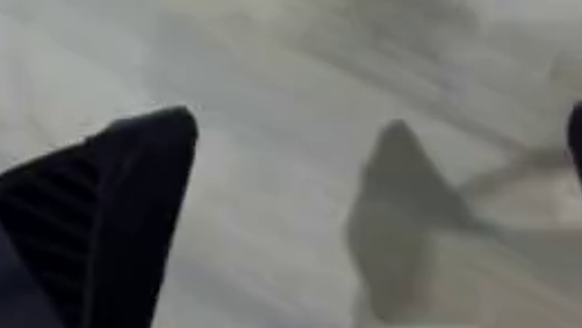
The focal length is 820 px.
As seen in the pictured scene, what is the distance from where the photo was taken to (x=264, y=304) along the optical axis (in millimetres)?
361

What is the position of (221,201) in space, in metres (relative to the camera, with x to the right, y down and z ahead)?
(-0.029, 0.015, 0.366)

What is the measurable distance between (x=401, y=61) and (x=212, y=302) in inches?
5.21

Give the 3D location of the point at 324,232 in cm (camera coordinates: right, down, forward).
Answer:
(1.5, 2.8, 34.9)

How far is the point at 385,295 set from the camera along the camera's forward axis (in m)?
0.341

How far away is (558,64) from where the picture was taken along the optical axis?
0.309 metres

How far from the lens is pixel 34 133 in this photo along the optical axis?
0.399 metres

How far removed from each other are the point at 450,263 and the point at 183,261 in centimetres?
11.8

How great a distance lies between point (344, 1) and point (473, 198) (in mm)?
97

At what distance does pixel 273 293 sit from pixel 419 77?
0.363 feet

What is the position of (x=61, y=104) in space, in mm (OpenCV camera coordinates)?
(-105, -29, 393)

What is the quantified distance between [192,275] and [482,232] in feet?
0.422

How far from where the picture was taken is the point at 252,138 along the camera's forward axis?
1.176 feet

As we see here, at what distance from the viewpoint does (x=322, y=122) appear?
34.6cm

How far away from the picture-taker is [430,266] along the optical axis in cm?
33.4

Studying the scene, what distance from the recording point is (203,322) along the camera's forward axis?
1.219 feet

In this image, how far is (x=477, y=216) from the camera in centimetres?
32.5
